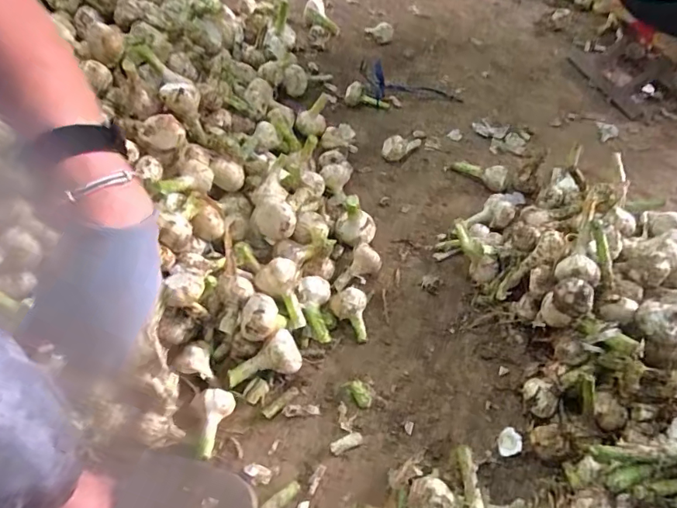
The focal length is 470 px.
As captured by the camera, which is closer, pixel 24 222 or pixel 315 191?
pixel 24 222

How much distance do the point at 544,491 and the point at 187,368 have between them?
0.473 m

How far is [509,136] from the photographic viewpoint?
99.5cm

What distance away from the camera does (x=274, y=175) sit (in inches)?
30.36

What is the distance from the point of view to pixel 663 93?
3.689 feet

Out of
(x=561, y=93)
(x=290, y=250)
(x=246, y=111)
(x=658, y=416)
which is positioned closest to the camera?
(x=658, y=416)

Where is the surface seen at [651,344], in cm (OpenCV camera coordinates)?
(41.9, 12.1, 59.7)

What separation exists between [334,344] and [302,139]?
419 millimetres

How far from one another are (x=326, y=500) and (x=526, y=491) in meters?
0.244

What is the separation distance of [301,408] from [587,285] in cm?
41.1

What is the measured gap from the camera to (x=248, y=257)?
706 mm

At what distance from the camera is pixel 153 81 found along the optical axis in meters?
0.718

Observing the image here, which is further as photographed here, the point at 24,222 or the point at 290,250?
the point at 290,250

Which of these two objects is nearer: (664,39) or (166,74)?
(166,74)

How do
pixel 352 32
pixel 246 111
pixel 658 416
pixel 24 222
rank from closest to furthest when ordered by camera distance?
pixel 658 416, pixel 24 222, pixel 246 111, pixel 352 32

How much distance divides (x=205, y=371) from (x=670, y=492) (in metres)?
0.542

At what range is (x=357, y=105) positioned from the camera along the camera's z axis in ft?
3.197

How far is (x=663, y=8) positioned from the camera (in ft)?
2.982

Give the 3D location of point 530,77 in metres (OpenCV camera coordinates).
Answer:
(0.432, -0.394, 1.034)

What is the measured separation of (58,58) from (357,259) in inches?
18.80

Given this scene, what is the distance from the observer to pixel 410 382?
65.5cm

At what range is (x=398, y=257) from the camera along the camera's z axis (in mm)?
793

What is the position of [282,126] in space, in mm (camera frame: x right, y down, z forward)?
(-99, -231, 871)
